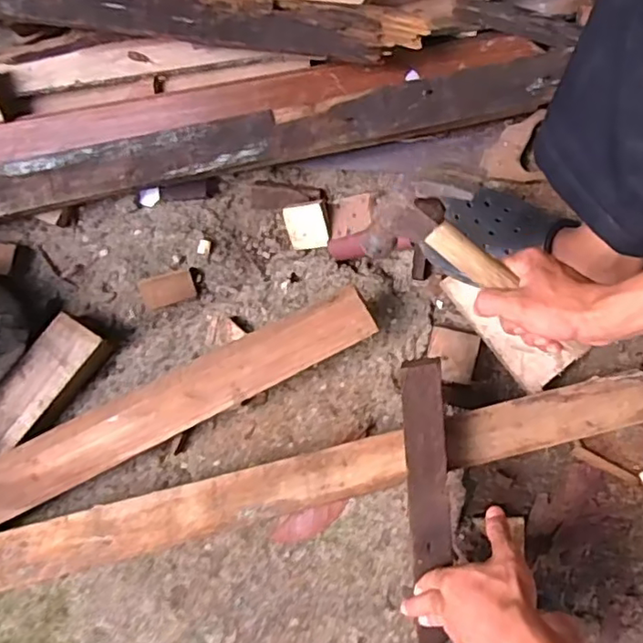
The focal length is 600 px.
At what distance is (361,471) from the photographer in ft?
2.209

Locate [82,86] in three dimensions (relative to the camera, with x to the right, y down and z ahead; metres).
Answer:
(-0.284, -0.295, 0.801)

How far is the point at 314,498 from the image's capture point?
0.679 meters

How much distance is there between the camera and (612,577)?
0.712m

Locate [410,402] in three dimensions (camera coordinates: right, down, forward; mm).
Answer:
(94, 79, 606)

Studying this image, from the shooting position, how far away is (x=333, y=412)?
76.2 centimetres

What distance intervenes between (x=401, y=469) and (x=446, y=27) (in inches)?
21.52

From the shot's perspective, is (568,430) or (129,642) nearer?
(568,430)

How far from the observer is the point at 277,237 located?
0.815 meters

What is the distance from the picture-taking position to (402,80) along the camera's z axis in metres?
0.735

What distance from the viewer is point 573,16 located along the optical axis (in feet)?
2.337

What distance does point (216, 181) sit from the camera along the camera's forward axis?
2.646 feet

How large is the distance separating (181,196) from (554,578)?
663 millimetres

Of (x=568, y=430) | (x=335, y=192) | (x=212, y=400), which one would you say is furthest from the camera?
(x=335, y=192)

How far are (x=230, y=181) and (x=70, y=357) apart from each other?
279 mm

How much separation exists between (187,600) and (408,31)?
27.88 inches

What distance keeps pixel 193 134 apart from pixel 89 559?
47.7 cm

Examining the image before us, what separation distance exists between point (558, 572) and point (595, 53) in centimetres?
59.6

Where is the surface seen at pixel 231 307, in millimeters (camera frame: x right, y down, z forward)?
(-103, -21, 792)

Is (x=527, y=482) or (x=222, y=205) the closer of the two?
(x=527, y=482)

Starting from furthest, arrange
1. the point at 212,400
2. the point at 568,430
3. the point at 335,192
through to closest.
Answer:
the point at 335,192 > the point at 212,400 > the point at 568,430

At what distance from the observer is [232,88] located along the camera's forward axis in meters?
0.770

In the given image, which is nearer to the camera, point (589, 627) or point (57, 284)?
point (589, 627)
